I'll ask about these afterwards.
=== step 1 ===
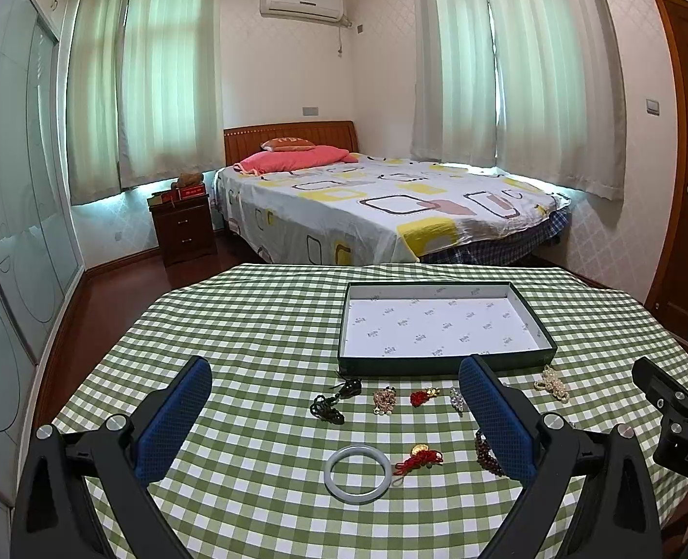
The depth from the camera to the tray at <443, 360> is 0.38 m.
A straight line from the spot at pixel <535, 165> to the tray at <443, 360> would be 1.73 m long.
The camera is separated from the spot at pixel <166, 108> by 1.80 m.
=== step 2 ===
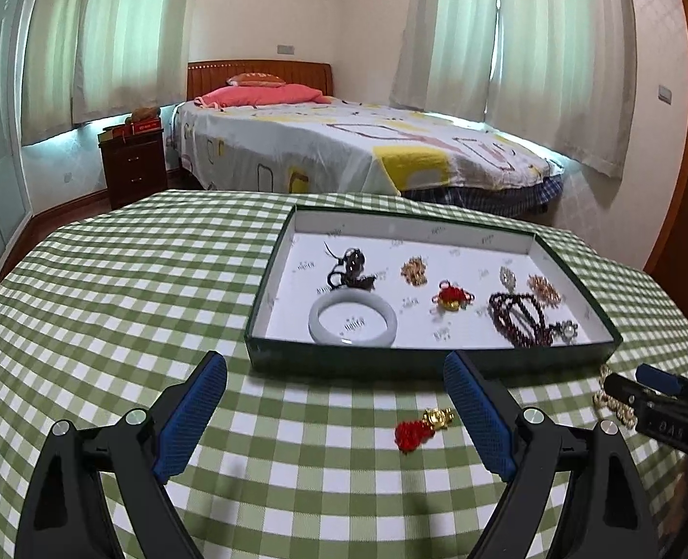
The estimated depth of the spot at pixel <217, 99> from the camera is 1.62 m.
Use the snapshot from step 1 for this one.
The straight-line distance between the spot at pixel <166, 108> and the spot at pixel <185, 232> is 1.07 m.
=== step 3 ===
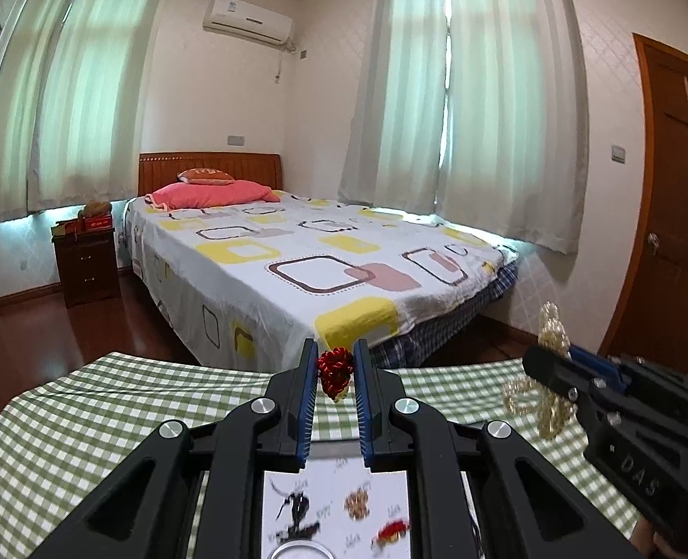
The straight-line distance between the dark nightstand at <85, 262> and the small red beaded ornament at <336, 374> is 2.09 m.
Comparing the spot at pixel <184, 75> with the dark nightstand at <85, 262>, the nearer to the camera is the dark nightstand at <85, 262>.
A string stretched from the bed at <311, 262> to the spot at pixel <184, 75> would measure 2.24 m.
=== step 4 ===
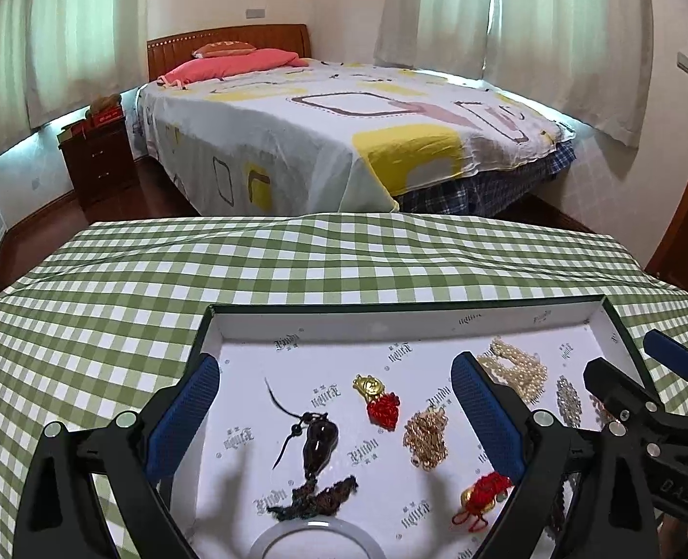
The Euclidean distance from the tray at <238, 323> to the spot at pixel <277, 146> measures 0.33 m.
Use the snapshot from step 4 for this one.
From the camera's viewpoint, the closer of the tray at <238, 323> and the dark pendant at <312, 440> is the dark pendant.
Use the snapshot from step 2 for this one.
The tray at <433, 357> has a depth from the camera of 0.18 m.
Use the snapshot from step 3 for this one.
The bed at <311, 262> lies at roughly 0.83 m from the camera.
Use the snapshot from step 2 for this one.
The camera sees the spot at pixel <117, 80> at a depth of 1.30 m.
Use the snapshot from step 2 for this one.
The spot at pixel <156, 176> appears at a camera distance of 1.68 m.
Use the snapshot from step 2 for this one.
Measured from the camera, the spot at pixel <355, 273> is 0.29 m away.
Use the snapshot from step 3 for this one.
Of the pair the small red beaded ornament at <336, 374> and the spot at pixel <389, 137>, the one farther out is the spot at pixel <389, 137>.
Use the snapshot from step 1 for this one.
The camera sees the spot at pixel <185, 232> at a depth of 2.01 m.
